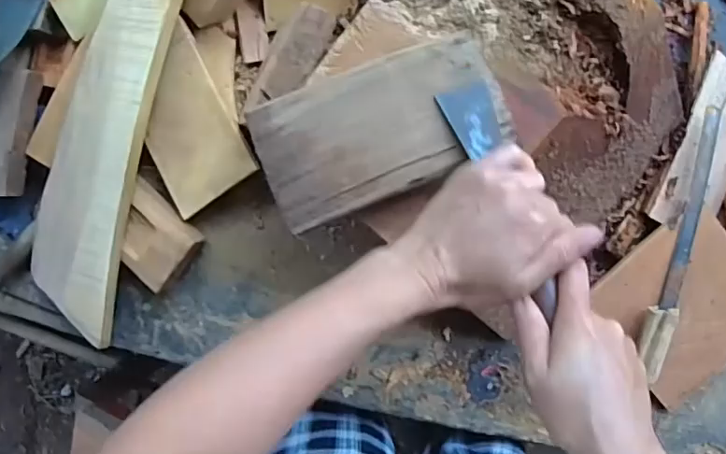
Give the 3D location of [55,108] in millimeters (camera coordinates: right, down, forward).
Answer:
(-328, -137, 542)

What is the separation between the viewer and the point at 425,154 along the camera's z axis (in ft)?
1.34

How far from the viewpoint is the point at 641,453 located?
0.28 meters

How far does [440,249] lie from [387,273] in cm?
3.7

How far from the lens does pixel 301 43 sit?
504mm

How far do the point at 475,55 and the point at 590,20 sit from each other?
134mm

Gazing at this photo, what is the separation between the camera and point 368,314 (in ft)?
1.07

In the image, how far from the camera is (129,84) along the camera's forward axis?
0.53m

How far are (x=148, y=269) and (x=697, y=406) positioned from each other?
658 mm

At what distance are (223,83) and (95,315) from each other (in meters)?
0.28

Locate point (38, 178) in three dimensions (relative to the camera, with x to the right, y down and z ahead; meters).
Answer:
(-0.393, -0.073, 0.615)

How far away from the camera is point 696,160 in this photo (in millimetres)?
541

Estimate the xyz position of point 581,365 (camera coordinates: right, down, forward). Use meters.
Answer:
(0.129, 0.080, 0.315)

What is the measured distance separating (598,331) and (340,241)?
34.0 cm

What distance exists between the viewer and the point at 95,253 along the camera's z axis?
0.55 meters

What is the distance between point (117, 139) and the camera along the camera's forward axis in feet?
1.75

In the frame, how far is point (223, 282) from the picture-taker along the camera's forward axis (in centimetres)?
62.0
